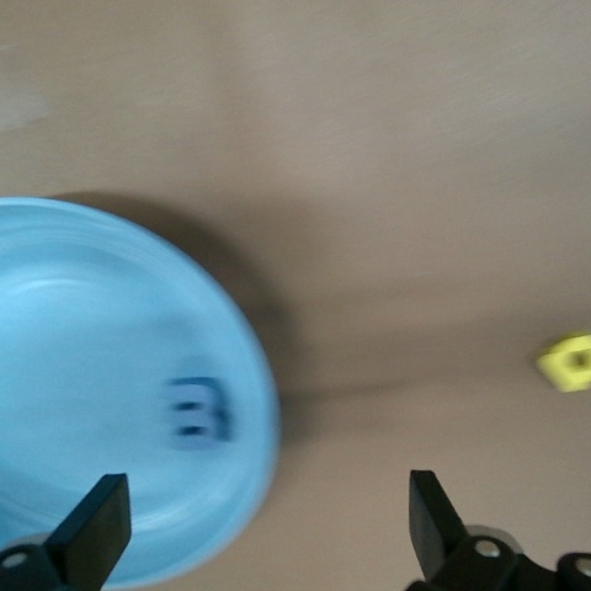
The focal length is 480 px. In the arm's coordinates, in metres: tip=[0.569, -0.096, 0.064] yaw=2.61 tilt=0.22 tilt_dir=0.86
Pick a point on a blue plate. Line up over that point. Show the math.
Blue plate: pixel (28, 345)
Where the gripper would land: (286, 384)
Error right in the image ≈ -0.120 m
Error up in the image ≈ 0.025 m
Image right, in the arm's axes = (cos(yaw), sin(yaw)) = (cos(2.61), sin(2.61)) = (-0.862, 0.507)
Image up, in the arm's axes = (-sin(yaw), cos(yaw)) = (-0.507, -0.862)
Move = error right × image right + error up × image up = -0.120 × (-0.862, 0.507) + 0.025 × (-0.507, -0.862) = (0.091, -0.082) m
Goal = tip + move = (0.569, -0.096) + (0.091, -0.082) = (0.660, -0.178) m
Length of the move = √(0.091² + (-0.082)²) = 0.122 m
Lined up before moving (within 0.02 m)? 0.122 ≥ 0.02, so no
